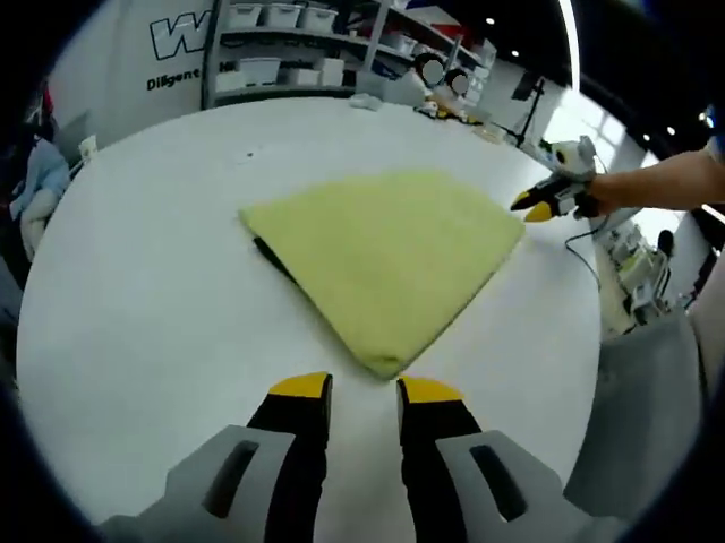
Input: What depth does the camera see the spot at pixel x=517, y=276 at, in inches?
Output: 10.2 in.
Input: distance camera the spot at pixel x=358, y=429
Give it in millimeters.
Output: 121 mm.
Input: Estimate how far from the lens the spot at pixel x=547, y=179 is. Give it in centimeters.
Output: 32.2 cm.
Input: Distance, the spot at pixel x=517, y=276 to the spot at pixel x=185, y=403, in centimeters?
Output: 34.7 cm.
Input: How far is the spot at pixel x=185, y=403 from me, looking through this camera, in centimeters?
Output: 10.0 cm.
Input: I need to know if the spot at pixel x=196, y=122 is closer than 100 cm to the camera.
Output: Yes.
